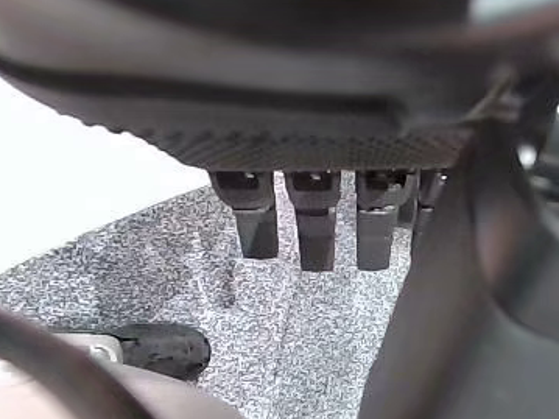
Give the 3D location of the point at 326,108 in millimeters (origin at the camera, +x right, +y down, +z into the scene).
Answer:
(6, -13, 63)

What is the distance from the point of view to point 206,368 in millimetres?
564

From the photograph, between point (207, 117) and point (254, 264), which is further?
point (254, 264)

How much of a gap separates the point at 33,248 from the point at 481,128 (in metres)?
0.580

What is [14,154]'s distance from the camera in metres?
0.574

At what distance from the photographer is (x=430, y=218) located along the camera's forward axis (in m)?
0.070

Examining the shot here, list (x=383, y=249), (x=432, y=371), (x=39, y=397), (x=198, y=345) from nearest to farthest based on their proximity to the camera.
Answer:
(x=432, y=371)
(x=39, y=397)
(x=383, y=249)
(x=198, y=345)

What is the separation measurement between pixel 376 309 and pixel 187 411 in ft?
1.828

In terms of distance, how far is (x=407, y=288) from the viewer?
0.235 feet

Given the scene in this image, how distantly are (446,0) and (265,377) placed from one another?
574 mm

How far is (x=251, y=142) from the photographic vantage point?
80mm

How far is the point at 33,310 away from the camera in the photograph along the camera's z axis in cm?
54.1

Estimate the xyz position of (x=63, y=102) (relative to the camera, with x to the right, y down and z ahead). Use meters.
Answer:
(-0.028, -0.014, 0.071)

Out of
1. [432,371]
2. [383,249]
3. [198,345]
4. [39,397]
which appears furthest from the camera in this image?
[198,345]

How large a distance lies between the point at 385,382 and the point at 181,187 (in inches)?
21.73

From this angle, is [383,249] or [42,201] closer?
[383,249]

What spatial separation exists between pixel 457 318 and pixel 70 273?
1.847 ft

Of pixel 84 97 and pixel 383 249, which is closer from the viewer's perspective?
pixel 84 97

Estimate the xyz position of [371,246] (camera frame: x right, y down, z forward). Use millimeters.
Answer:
(36, 15, 183)

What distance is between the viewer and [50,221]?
567mm

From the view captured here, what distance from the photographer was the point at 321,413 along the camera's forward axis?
1.900 ft

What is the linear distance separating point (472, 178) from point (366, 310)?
57.9cm

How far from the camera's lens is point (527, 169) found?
53mm
